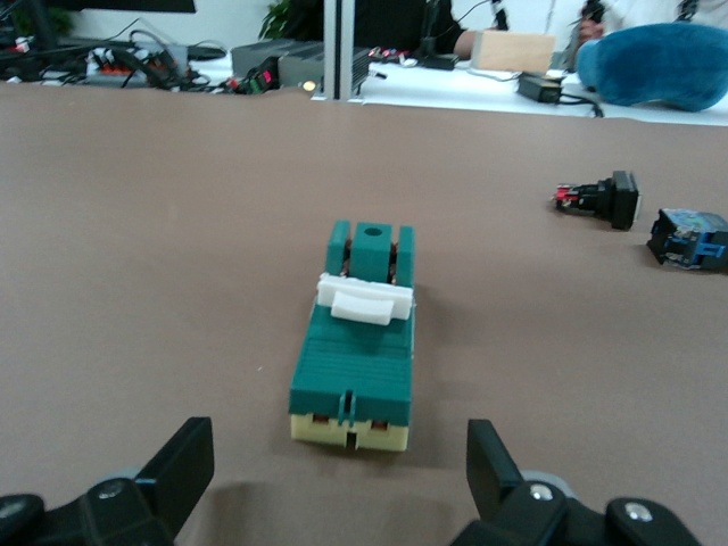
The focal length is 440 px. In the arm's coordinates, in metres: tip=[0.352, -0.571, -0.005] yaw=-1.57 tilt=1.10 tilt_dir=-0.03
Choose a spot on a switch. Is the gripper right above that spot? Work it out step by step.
Switch: pixel (354, 342)
Spot straight below the gripper: (339, 444)
Error right in the picture ≈ 0.004 m
Error up in the picture ≈ 0.024 m
Picture right, in the arm's axes = (cos(yaw), sin(yaw)) = (cos(-1.57), sin(-1.57)) = (0.001, -1.000)
Picture up, in the arm's axes = (-sin(yaw), cos(yaw)) = (1.000, 0.001)
Move = error right * picture right + error up * picture up = 0.004 * (0.001, -1.000) + 0.024 * (1.000, 0.001) = (0.024, -0.004) m
Target = tip + move = (0.352, -0.571) + (0.024, -0.004) = (0.376, -0.575) m
Distance to move = sqrt(0.024^2 + (-0.004)^2) = 0.024 m
Lined up (within 0.02 m)? 0.024 >= 0.02, so no
